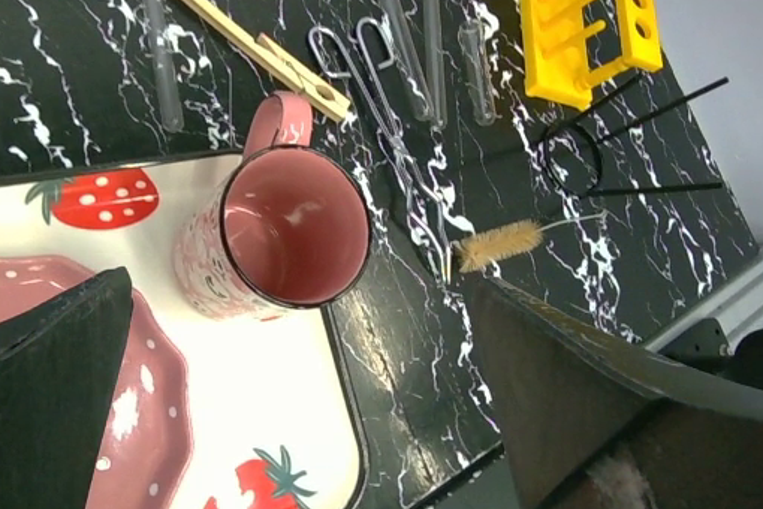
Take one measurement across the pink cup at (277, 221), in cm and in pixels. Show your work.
Physical size ≈ 8.7 cm
Edges: (221, 186), (360, 274)
Apparent size = √((360 - 221)² + (274 - 186)²) = 165 px
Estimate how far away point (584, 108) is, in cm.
59.9
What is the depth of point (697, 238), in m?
0.634
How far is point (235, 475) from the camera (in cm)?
37.2
